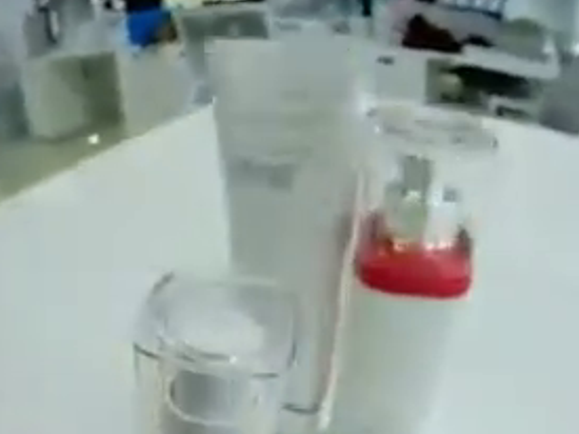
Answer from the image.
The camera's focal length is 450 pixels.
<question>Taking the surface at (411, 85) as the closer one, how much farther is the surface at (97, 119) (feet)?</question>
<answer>3.7 ft</answer>
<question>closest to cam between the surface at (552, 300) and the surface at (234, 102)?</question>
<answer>the surface at (234, 102)</answer>
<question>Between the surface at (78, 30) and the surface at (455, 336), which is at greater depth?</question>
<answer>the surface at (78, 30)</answer>
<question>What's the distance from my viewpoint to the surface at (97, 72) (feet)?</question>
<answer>9.9 ft</answer>
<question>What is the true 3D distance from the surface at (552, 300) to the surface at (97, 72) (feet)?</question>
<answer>11.0 ft</answer>
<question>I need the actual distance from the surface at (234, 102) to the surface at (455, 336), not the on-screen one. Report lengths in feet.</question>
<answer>0.7 ft</answer>
